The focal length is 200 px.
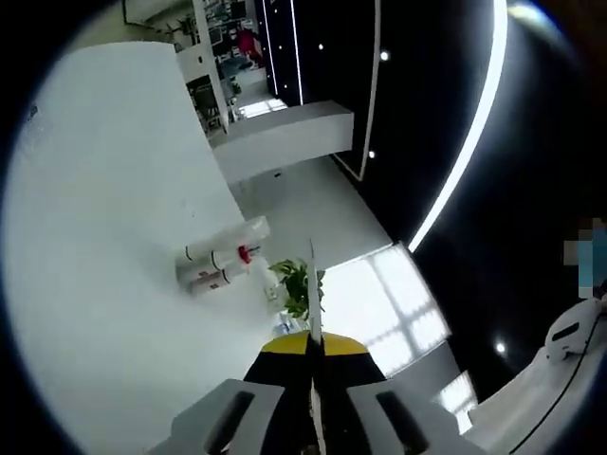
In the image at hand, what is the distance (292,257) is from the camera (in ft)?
9.252

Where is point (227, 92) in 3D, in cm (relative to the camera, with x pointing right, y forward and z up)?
(-154.7, 264.7, 268.1)

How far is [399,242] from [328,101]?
254.9 cm

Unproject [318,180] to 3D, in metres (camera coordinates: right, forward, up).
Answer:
(0.101, 3.555, 1.094)

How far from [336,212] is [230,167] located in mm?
1771

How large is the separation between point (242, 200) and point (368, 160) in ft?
7.466

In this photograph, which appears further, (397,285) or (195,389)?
(397,285)

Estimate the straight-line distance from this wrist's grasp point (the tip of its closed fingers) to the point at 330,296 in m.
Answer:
2.567

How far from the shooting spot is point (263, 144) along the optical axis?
95.61 inches

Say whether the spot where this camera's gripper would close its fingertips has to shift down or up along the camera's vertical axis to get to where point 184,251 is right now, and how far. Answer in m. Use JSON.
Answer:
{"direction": "up", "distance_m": 0.031}

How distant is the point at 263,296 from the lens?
1012mm

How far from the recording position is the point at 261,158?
8.525 ft

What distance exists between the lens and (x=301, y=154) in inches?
109.19

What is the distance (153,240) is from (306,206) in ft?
10.070

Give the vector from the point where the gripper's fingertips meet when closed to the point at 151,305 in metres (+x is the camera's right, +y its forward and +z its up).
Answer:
(-0.208, 0.064, -0.035)

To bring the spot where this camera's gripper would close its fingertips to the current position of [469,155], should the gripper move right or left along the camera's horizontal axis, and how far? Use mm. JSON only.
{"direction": "right", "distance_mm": 1271}

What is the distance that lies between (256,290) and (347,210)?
8.455 feet

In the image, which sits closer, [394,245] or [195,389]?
[195,389]

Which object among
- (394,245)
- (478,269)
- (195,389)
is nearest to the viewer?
(195,389)

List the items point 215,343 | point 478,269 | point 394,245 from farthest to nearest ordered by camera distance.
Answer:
point 394,245 → point 478,269 → point 215,343

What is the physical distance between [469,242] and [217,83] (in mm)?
3756

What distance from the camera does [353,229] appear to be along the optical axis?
10.033 feet

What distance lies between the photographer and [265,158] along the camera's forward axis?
2.627 m

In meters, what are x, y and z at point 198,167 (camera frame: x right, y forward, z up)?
(-0.393, 0.579, 0.253)

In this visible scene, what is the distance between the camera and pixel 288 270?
1.226 meters

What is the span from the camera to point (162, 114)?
1.053 feet
